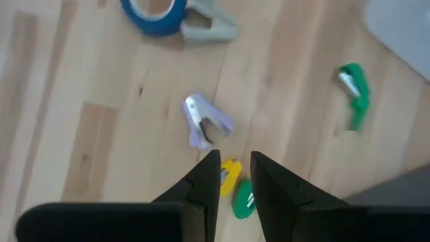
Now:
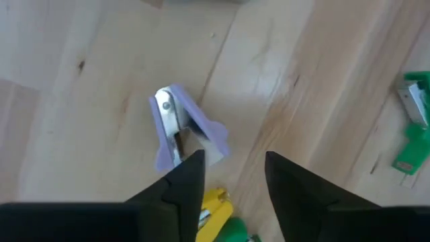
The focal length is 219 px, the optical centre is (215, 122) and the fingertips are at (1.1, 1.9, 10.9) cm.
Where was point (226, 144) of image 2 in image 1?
[232, 125]
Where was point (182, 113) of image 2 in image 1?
[202, 110]
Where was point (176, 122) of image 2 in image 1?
[199, 115]
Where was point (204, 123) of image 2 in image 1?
[217, 114]
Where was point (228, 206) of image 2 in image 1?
[238, 164]
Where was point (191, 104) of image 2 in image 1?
[207, 103]
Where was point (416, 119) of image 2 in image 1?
[352, 93]
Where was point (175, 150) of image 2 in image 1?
[201, 132]
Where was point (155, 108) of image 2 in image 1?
[186, 108]
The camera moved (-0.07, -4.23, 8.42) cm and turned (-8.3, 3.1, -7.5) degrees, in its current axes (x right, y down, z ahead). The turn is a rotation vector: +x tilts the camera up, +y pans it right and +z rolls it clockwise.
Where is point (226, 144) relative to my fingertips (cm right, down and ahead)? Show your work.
Match in image 1: (232, 125)
Lens distortion: small
Without the rotation = (232, 125) rotated by (8.3, -3.1, 7.5) degrees = (222, 95)
Parallax in y = 95 - 144 = -49 px
Pixels from centre = 95 - 122 = -27 px
Depth = (focal length * move down - pixels from centre * move ahead) / parallax = (219 * (-4.23) - (-27) * 8.42) / (-49) = (-926.37 - (-227.34)) / (-49) = -699.03 / (-49) = 14.3 cm
Right of the camera = (x - centre x) * depth / focal length = (226 - 215) * 14.3 / 219 = 0.7 cm
Down from the camera = (y - centre y) * depth / focal length = (144 - 122) * 14.3 / 219 = 1.4 cm
From the fingertips = (right, down, depth) - fingertips = (0.7, 1.4, 14.3) - (1.1, 1.9, 10.9) = (-0.4, -0.5, 3.4) cm
Is that point where the fingertips would close? no
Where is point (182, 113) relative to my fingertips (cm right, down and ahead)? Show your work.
Match in image 1: (202, 110)
Lens distortion: small
Without the rotation = (202, 110) rotated by (8.3, -3.1, 7.5) degrees = (194, 75)
Parallax in y = 75 - 113 = -38 px
Pixels from centre = 75 - 122 = -47 px
Depth = (focal length * move down - pixels from centre * move ahead) / parallax = (219 * (-4.23) - (-47) * 8.42) / (-38) = (-926.37 - (-395.74)) / (-38) = -530.63 / (-38) = 14.0 cm
Right of the camera = (x - centre x) * depth / focal length = (182 - 215) * 14.0 / 219 = -2.1 cm
Down from the camera = (y - centre y) * depth / focal length = (113 - 122) * 14.0 / 219 = -0.6 cm
From the fingertips = (right, down, depth) - fingertips = (-2.1, -0.6, 14.0) - (1.1, 1.9, 10.9) = (-3.2, -2.5, 3.1) cm
Is that point where the fingertips would close? no
